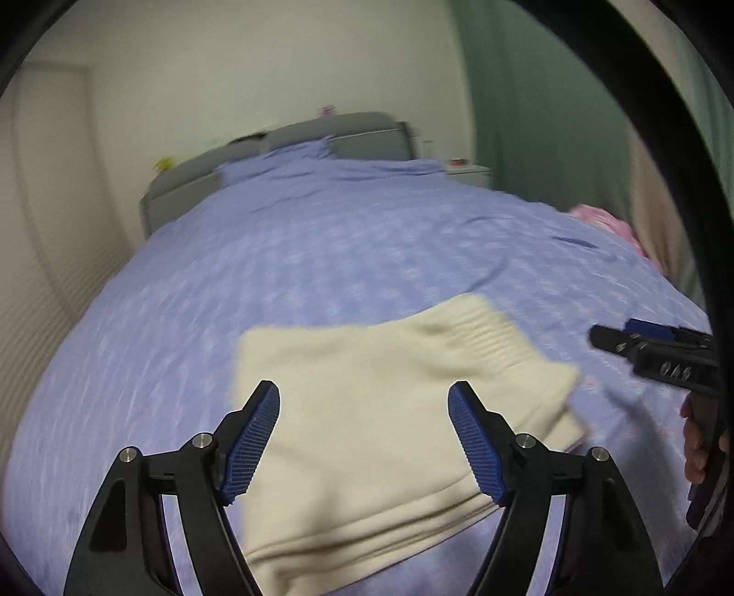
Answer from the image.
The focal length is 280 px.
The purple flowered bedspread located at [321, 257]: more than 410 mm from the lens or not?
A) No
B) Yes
B
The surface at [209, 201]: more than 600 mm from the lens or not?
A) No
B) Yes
B
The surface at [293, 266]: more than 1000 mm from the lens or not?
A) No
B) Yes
A
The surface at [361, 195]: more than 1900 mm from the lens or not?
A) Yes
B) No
B
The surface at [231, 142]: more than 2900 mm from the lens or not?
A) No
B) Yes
A
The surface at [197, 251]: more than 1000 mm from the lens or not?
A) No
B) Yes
A
